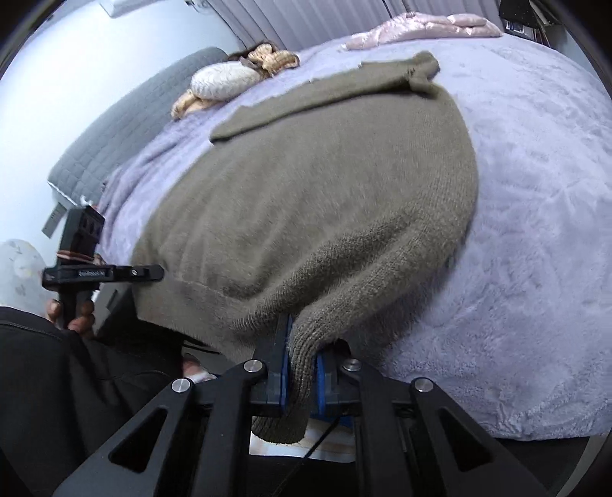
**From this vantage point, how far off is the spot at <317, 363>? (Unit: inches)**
3.4

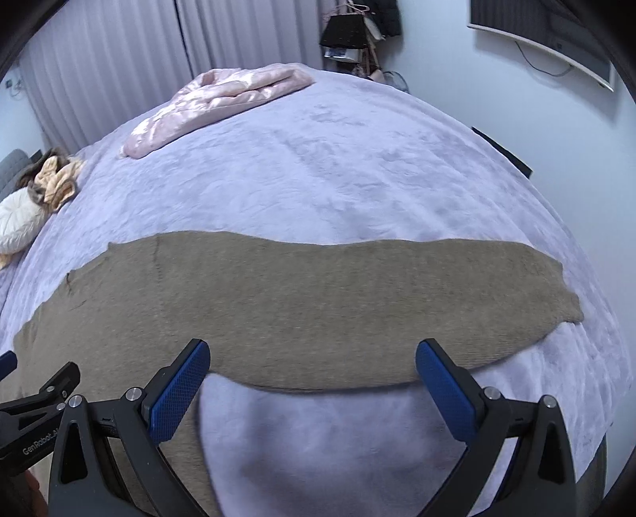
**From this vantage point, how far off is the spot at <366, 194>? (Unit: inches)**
9.8

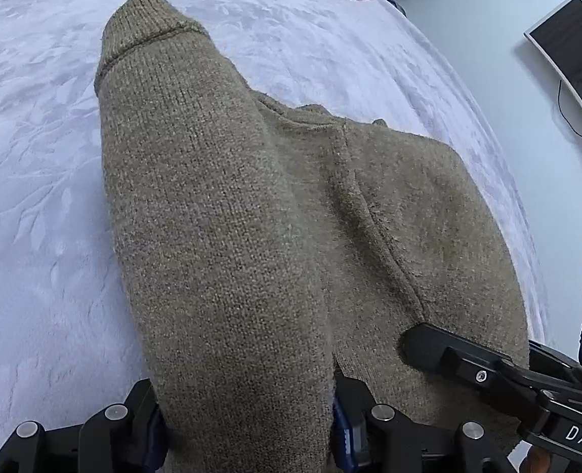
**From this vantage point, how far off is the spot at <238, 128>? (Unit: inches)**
3.4

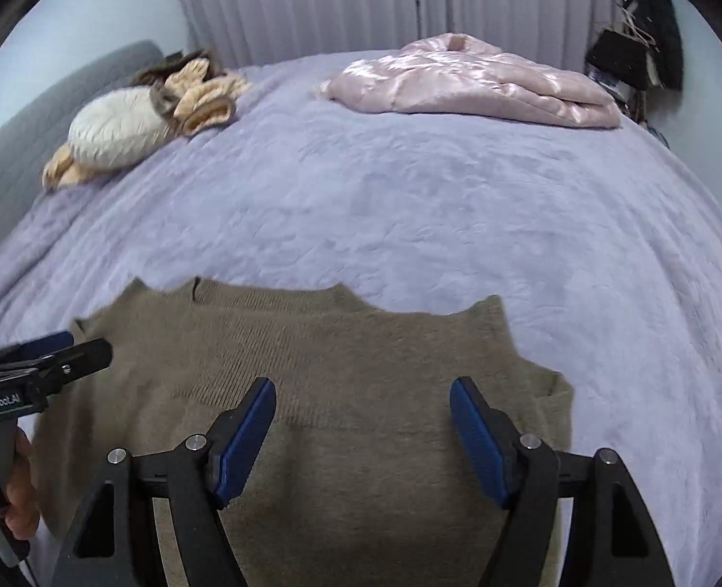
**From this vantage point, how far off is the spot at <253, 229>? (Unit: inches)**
10.5

